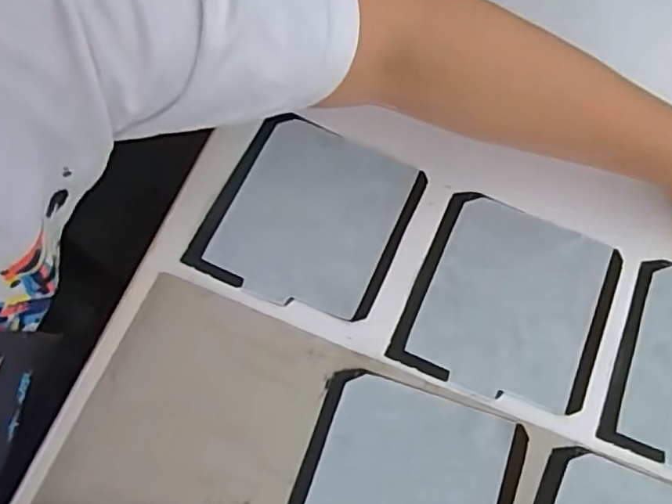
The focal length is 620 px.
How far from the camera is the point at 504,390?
385mm

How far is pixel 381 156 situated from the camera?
1.467ft

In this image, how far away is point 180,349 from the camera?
15.38 inches

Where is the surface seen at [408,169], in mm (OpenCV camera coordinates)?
(52, -58, 445)

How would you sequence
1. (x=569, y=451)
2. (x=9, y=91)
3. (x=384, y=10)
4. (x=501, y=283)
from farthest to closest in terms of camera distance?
(x=501, y=283) → (x=569, y=451) → (x=384, y=10) → (x=9, y=91)

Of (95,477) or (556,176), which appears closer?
(95,477)

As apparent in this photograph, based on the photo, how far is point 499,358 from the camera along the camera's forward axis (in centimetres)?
39.3

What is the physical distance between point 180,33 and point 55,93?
0.058 meters

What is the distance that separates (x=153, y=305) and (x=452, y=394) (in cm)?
19.9

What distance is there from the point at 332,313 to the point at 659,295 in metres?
0.223

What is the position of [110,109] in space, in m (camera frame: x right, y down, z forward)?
(-0.099, -0.062, 0.280)

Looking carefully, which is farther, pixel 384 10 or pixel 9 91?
pixel 384 10

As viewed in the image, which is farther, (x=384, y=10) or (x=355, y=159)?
(x=355, y=159)

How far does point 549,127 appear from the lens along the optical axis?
0.382 m

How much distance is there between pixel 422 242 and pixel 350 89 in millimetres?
118

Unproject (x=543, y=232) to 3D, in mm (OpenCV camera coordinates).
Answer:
(143, -13, 423)

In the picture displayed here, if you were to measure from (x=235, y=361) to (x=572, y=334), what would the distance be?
0.717 feet

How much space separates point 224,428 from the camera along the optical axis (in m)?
0.373

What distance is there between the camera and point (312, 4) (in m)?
0.301

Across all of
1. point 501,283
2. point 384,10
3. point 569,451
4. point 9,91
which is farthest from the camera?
point 501,283

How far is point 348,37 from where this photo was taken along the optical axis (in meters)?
0.309

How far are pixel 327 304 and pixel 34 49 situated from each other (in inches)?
8.92

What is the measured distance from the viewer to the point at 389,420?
375 millimetres
